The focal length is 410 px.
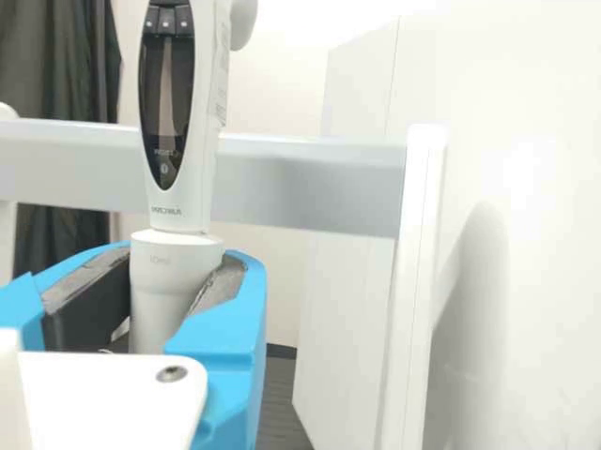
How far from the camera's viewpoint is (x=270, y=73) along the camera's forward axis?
1030mm

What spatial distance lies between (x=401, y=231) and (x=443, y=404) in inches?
5.35

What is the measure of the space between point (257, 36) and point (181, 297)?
103.3 cm

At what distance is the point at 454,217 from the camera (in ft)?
0.869

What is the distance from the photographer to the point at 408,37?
31.3 centimetres

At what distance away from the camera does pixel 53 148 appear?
0.252 m

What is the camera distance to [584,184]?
0.608 ft

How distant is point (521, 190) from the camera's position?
0.711ft

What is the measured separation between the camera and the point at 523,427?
0.214 m

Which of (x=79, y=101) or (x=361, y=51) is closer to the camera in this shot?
(x=361, y=51)

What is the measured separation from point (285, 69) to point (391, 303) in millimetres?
909

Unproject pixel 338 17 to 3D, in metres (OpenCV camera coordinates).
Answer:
(0.080, -0.492, 0.975)

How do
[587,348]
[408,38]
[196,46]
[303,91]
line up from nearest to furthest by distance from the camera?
[196,46] → [587,348] → [408,38] → [303,91]

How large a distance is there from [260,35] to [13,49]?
0.539 meters

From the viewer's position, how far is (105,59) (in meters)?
1.083

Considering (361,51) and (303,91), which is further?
(303,91)

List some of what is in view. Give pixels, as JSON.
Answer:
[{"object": "pipette", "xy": [203, 122]}]

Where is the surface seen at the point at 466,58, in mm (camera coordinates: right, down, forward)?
(100, -103, 255)
